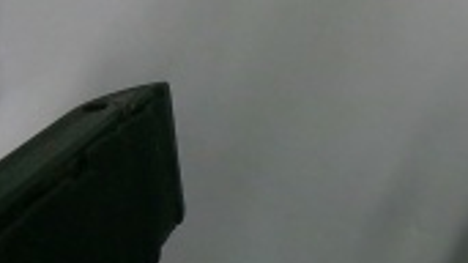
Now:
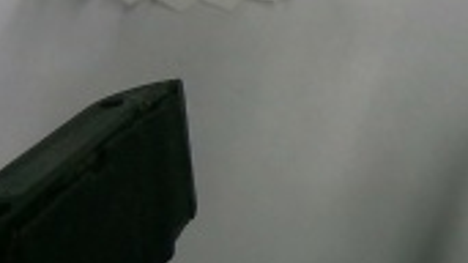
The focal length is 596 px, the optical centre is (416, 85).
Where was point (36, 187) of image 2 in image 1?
on the gripper
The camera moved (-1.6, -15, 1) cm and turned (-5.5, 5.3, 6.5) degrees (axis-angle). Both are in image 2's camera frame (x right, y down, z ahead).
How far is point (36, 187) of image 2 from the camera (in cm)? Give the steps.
Match in image 1: it moves with the camera, so can't triangulate
Estimated depth ~ 6.4 cm
